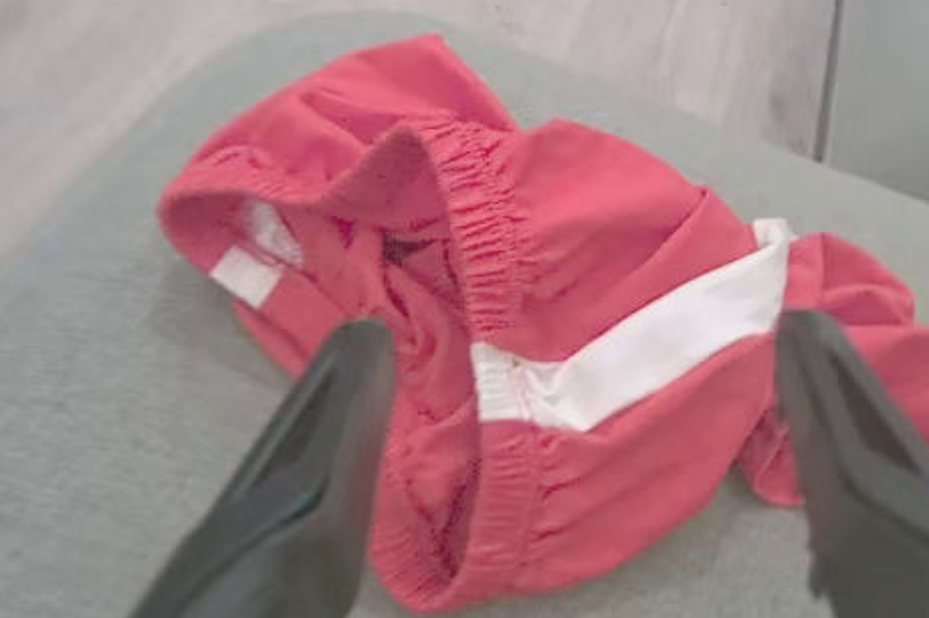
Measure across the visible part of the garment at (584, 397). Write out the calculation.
True span ≈ 13.0 cm
Edges: (481, 603), (692, 183)
Apparent span = √((692 − 481)² + (603 − 183)²) = 470 px
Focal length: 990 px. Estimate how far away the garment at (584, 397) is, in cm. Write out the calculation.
Distance from the camera = focal length × true span ÷ apparent span = 990 × 13.0 ÷ 470 = 27.4 cm
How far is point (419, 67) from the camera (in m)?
0.338
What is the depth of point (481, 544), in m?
0.246
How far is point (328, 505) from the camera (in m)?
0.080
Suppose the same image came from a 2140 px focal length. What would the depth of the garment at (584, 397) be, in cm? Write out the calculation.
Distance from the camera = focal length × true span ÷ apparent span = 2140 × 13.0 ÷ 470 = 59.2 cm
